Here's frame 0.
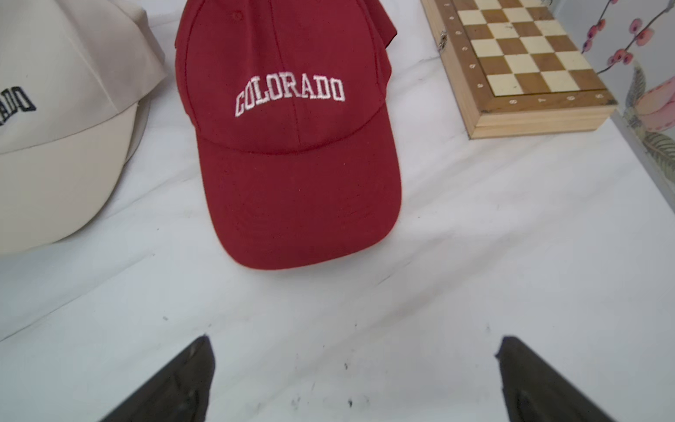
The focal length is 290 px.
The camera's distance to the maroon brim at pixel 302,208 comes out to 206 mm.
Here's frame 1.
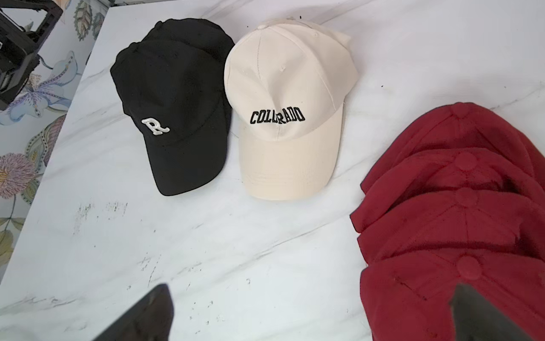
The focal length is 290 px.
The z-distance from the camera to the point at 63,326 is 566 mm.
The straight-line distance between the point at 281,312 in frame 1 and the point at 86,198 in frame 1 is 444 mm.
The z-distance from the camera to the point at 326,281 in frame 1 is 376 mm.
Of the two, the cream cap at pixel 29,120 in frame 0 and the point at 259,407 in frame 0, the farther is the cream cap at pixel 29,120 in frame 0.
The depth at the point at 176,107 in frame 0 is 298 mm.
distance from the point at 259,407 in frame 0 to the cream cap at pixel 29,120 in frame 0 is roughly 256 mm
